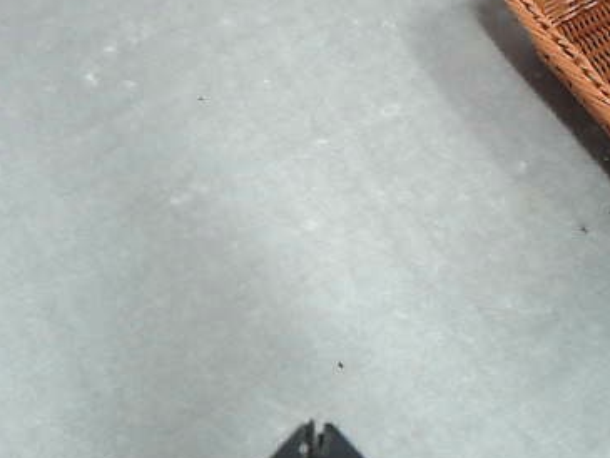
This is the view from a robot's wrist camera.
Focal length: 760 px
I want to know how far pixel column 512, row 323 is from the camera.
[a] 267 millimetres [b] 484 millimetres
-> b
Report the depth value at the basket at column 572, row 52.
[a] 321 millimetres [b] 1362 millimetres [c] 519 millimetres [d] 841 millimetres
-> c
How far into the scene is pixel column 560, row 14, counting from the camera?
[a] 589 millimetres [b] 351 millimetres
-> a
How far does the camera sit from pixel column 104, row 42?
[a] 2500 millimetres [b] 631 millimetres [c] 1256 millimetres [d] 317 millimetres
-> b
Checking: how far is pixel column 562, row 22 from my camera right now?
[a] 591 millimetres [b] 1173 millimetres [c] 2327 millimetres [d] 4615 millimetres
-> a
How much distance separates the camera from pixel column 136, row 119?
[a] 589 millimetres [b] 845 millimetres
-> a
how far away is pixel column 29, row 211 from the camera in this shot
[a] 104 millimetres [b] 551 millimetres [c] 181 millimetres [d] 316 millimetres
-> b
